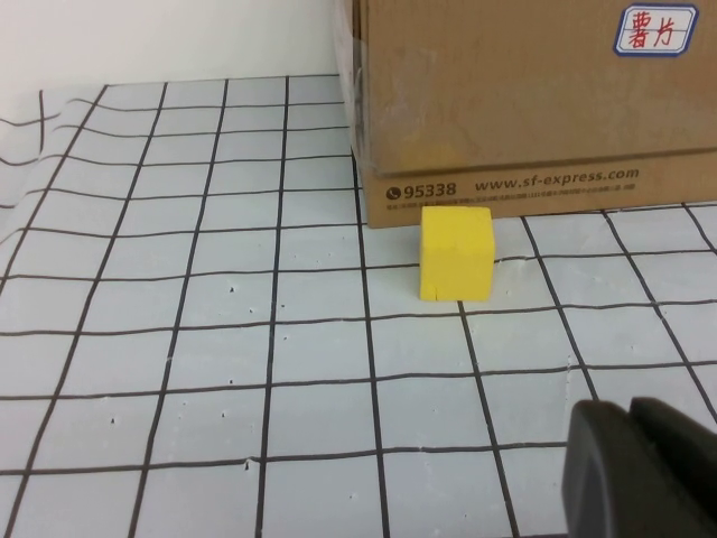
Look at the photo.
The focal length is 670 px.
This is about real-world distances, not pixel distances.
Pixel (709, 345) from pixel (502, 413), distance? approximately 11.2 cm
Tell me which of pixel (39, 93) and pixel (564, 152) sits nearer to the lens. pixel (564, 152)
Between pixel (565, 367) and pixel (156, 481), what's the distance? approximately 19.0 cm
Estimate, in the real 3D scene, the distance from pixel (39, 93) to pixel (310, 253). approximately 31.5 cm
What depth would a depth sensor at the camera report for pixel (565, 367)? approximately 32.0 cm
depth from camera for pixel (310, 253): approximately 39.2 cm
